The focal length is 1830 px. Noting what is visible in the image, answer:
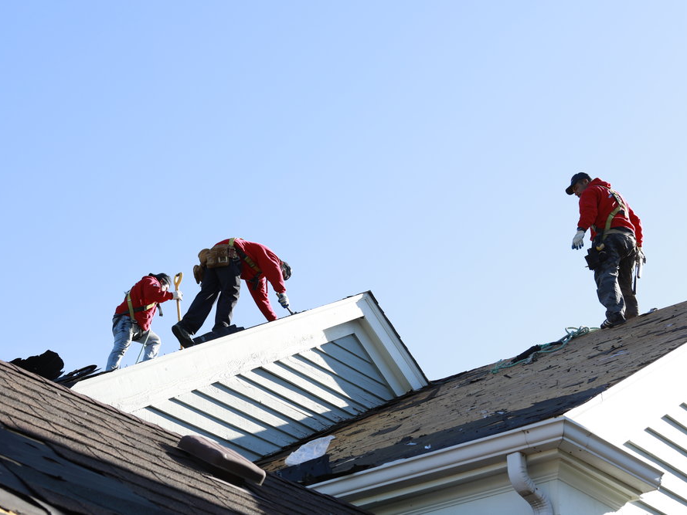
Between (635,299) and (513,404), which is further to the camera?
(635,299)

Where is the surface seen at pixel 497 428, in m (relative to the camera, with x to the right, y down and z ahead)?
(0.93, 1.04, 11.05)

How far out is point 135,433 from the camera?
32.8 feet

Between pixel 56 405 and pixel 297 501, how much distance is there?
1459 millimetres

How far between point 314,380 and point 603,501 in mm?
6939

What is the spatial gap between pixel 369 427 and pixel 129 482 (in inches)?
320

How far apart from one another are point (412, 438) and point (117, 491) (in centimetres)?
597

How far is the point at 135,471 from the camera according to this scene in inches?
317

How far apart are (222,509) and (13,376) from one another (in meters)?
2.19

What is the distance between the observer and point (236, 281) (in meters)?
18.8

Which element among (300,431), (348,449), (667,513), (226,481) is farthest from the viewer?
(300,431)

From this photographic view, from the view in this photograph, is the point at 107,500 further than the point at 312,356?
No

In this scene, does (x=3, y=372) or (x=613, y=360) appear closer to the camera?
(x=3, y=372)

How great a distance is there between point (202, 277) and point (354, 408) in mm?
2348

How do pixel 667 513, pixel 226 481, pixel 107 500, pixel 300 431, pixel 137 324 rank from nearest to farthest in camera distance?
1. pixel 107 500
2. pixel 226 481
3. pixel 667 513
4. pixel 300 431
5. pixel 137 324

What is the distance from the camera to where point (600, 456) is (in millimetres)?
10200

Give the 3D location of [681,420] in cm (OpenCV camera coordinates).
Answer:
(233, 113, 1263)

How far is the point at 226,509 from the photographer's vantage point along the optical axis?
8.19 metres

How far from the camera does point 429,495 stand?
36.5 feet

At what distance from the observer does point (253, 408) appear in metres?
16.0

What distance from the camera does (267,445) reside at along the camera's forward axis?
15850 millimetres

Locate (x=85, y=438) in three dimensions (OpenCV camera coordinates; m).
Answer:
(-1.20, 0.84, 8.51)

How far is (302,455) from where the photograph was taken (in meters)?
14.3
